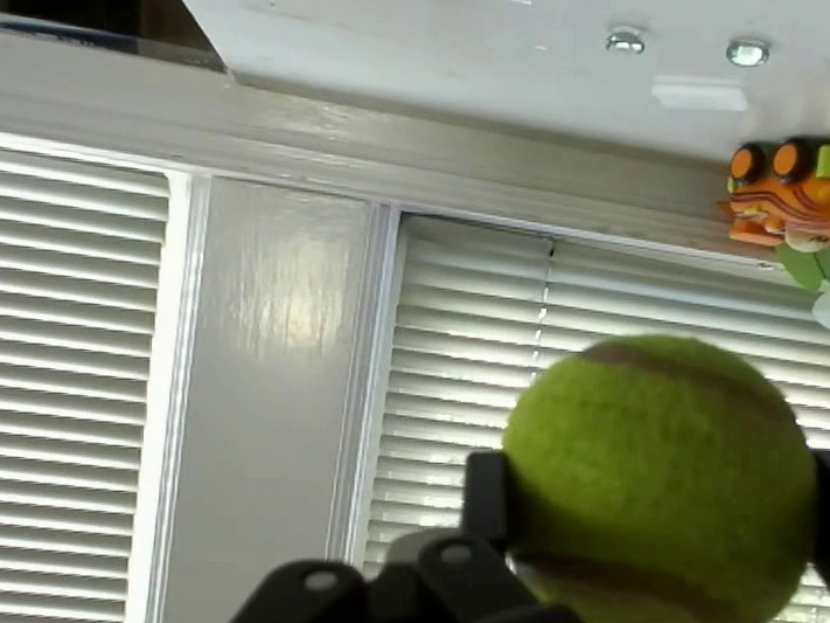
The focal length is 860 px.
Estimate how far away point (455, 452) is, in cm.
78.3
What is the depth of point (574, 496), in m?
0.144
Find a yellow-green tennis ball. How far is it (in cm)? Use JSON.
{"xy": [662, 464], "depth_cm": 14.2}
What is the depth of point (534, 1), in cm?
39.2
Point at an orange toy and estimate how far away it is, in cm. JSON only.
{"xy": [828, 203], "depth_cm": 57.9}
